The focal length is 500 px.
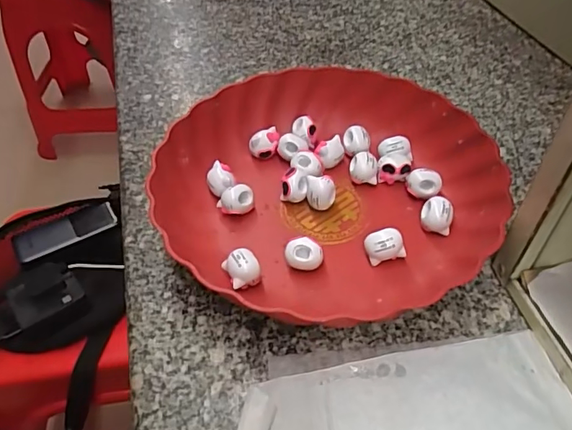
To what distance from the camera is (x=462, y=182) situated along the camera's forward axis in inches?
14.86

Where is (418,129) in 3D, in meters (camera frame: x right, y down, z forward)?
(0.109, -0.070, 0.409)

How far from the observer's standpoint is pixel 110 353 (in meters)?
0.587

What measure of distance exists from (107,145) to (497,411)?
1588mm

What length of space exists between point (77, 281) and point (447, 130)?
495 millimetres

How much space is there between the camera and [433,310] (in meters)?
0.323

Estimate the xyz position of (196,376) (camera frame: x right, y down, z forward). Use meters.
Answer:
(-0.054, 0.096, 0.298)

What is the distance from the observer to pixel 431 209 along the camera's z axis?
0.353 meters

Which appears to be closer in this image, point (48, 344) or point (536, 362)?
point (536, 362)

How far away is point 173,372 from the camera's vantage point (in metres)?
0.300

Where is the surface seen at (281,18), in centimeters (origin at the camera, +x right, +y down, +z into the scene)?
(-0.5, -23.8, 60.3)

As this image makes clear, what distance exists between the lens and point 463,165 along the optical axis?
0.379 metres

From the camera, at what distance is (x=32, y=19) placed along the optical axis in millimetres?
1411

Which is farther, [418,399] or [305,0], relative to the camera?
[305,0]

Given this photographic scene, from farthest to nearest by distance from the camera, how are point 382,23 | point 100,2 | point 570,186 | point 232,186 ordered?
point 100,2 > point 382,23 > point 232,186 > point 570,186

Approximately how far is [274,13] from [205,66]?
13.7 centimetres

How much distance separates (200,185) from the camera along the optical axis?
38.7 cm

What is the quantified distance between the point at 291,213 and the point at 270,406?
150 mm

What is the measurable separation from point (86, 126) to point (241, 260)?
1.456 metres

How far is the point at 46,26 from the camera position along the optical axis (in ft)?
4.654

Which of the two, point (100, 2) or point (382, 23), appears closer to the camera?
point (382, 23)

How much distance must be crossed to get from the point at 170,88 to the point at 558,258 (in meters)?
0.384

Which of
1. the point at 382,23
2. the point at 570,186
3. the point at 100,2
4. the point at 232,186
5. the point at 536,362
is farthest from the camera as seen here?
the point at 100,2
